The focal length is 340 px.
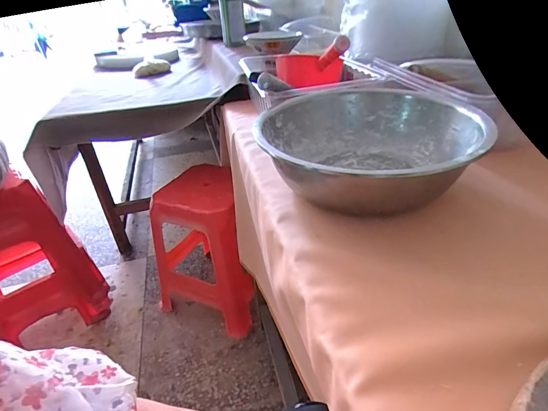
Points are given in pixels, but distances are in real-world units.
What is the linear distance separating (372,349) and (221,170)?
2.919ft

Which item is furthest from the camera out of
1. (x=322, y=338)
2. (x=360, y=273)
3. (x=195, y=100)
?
(x=195, y=100)

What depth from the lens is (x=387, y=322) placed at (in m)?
0.331

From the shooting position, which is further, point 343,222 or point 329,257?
point 343,222

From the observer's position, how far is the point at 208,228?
103.4 centimetres

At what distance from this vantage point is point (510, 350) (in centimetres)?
29.8

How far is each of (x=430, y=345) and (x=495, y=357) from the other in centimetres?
5.3

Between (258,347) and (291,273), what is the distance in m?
0.797

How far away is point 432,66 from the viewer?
725mm

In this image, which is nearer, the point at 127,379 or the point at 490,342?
the point at 127,379

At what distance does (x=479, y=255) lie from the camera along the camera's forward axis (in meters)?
0.407

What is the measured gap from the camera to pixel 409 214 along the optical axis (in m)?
0.472

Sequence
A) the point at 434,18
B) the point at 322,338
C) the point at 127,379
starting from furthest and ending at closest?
the point at 434,18 > the point at 322,338 > the point at 127,379

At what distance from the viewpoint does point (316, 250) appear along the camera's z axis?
1.416 feet

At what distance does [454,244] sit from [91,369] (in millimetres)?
405

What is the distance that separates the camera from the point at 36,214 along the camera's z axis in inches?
40.79

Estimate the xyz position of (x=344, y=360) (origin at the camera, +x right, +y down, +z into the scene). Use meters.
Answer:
(0.063, 0.139, 0.303)

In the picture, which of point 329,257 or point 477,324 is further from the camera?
point 329,257

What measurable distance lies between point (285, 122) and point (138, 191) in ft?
5.563

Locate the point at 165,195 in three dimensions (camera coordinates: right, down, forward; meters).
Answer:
(-0.337, -0.032, 1.050)

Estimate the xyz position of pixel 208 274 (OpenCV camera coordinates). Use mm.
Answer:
(-271, 289, 1407)

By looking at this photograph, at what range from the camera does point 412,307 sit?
0.344 metres

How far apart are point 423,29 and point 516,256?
73.3 cm
